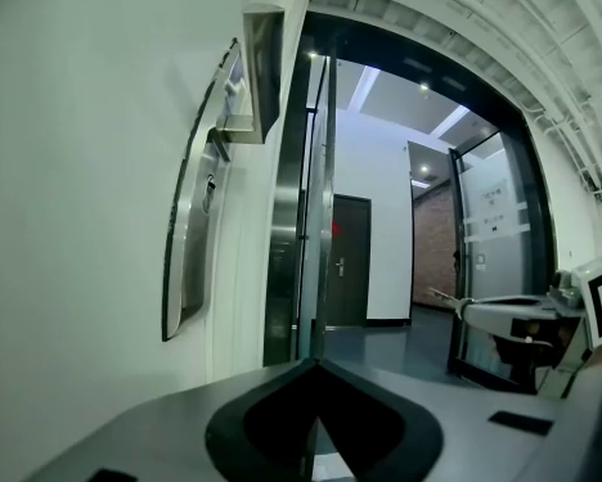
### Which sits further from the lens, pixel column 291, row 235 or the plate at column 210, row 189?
pixel column 291, row 235

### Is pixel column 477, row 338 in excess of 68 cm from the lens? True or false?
true

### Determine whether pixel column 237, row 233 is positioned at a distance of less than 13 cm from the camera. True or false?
false

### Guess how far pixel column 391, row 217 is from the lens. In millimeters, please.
3373 mm

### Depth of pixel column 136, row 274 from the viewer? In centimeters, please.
10.0 cm

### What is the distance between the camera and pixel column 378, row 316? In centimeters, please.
300.4 cm

